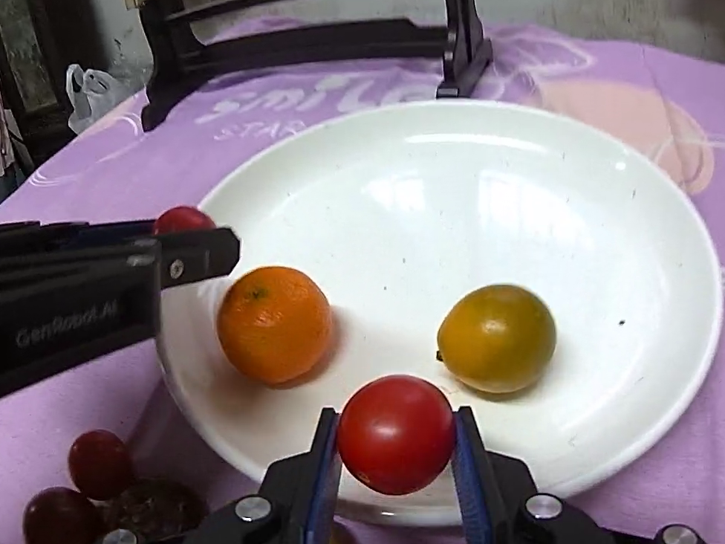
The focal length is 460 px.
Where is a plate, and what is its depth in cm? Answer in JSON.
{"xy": [407, 208], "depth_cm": 25.1}
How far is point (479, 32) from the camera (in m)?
0.36
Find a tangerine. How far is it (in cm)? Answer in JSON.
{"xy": [275, 315], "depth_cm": 16.0}
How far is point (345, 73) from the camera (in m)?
0.40
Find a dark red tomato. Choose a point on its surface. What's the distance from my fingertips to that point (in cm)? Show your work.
Where the fingertips would meet: pixel (404, 432), depth ≈ 12.9 cm
Dark red tomato: pixel (395, 439), depth ≈ 10.0 cm
Ahead = object depth - fingertip depth = 10.0 - 12.9 = -2.9 cm
Right of the fingertips ≈ -0.2 cm
Down from the fingertips ≈ -0.7 cm
Total distance = sqrt(ahead^2 + right^2 + down^2) = sqrt((-2.9)^2 + (-0.2)^2 + (-0.7)^2) = 3.0 cm
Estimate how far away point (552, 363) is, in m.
0.17
